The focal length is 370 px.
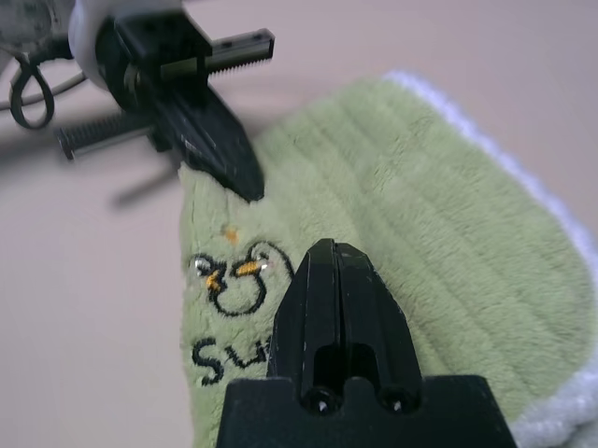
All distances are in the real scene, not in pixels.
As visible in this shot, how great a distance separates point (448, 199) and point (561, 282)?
46mm

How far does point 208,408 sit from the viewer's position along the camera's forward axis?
0.287 feet

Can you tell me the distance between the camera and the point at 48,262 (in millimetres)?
165

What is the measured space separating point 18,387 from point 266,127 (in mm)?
174

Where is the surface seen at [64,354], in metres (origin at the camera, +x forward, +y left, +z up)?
(0.134, 0.084, -0.046)

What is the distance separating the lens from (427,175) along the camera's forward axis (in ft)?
0.48

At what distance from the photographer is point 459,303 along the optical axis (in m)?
0.11

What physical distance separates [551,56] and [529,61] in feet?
0.06

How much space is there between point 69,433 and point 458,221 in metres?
0.14

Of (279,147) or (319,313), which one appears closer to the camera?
(319,313)

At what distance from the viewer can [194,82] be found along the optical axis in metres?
0.19

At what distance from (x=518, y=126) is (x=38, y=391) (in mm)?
259

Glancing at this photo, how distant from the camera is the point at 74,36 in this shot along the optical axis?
193mm

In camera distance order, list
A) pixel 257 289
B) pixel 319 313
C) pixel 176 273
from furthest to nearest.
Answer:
pixel 176 273 → pixel 257 289 → pixel 319 313

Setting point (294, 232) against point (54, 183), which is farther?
point (54, 183)

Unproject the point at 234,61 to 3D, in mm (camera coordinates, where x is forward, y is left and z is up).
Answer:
(197, 32, 89)

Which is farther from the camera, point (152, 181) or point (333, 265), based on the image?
point (152, 181)

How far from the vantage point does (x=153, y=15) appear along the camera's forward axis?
183 mm

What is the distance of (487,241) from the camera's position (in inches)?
4.85

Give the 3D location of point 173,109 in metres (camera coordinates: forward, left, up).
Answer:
(0.179, 0.058, 0.057)

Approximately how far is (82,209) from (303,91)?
159 mm

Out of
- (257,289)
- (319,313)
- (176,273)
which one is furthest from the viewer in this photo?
(176,273)

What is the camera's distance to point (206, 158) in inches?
6.68
